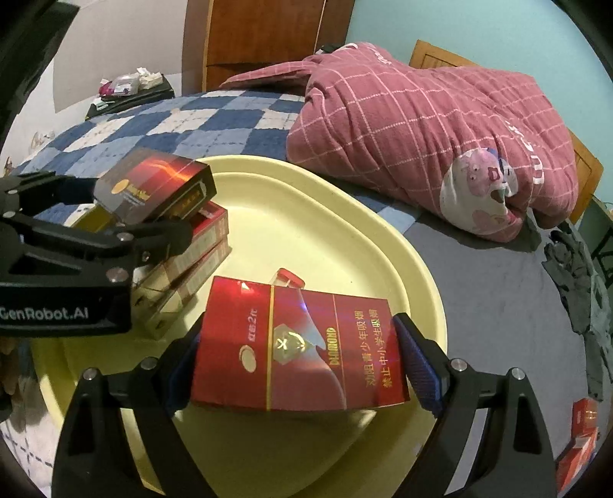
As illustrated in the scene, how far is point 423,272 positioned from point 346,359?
0.330ft

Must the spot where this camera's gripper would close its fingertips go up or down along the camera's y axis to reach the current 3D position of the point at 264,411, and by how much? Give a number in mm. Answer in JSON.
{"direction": "down", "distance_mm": 21}

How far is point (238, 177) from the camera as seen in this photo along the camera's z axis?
20.2cm

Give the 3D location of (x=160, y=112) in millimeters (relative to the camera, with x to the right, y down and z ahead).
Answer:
(-306, -299, 370)

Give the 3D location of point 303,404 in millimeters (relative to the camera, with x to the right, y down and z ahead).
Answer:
(0, 54, 72)

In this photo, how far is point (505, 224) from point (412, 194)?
0.132 m

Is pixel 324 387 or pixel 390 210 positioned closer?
pixel 324 387

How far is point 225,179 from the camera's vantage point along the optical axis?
200 mm

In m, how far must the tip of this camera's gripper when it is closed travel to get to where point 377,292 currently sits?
0.063

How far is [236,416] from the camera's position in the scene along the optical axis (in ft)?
0.341

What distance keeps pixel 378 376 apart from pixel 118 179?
0.590ft

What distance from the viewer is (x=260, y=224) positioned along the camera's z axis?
20.4 cm

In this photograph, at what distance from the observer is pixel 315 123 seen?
0.222 meters

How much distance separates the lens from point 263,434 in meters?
0.099

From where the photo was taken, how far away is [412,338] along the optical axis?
87 millimetres

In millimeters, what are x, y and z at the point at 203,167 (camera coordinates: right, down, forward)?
(-54, -46, 114)

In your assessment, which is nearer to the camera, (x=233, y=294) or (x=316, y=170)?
(x=233, y=294)

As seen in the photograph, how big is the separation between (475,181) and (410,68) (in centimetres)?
53.3

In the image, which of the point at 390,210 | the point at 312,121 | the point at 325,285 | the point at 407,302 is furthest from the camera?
the point at 390,210

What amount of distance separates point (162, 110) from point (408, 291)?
1.832 ft

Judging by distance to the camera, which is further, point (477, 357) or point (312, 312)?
point (477, 357)

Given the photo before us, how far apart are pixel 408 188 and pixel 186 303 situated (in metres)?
0.238

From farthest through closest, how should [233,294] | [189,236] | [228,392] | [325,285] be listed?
1. [325,285]
2. [189,236]
3. [233,294]
4. [228,392]

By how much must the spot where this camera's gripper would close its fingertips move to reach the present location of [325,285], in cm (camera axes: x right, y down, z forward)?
(1.6, -1.3, 4.5)

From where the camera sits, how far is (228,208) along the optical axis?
0.208 metres

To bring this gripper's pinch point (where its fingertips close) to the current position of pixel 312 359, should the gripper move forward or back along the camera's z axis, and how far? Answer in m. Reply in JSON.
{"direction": "back", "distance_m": 0.045}

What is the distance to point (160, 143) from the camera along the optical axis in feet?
0.930
